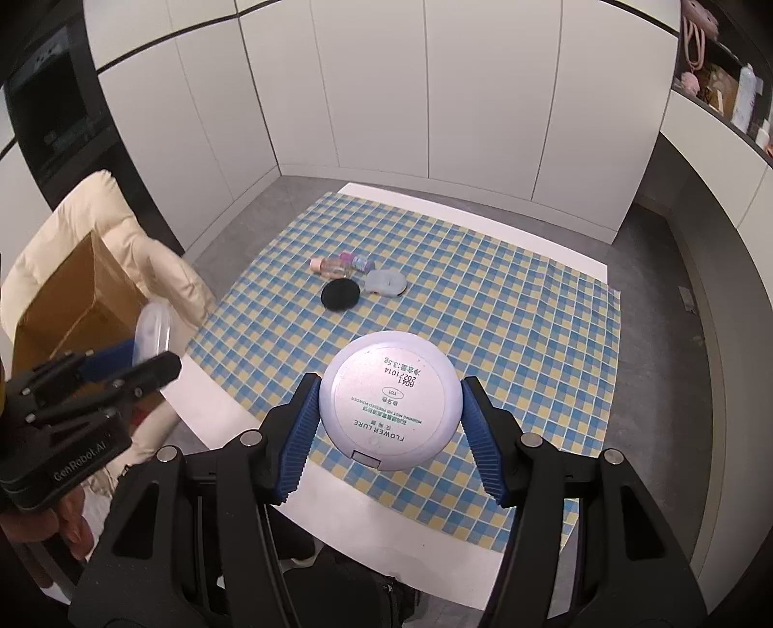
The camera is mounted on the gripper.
the round white compact at [389, 404] aperture needed (millimeters): 57
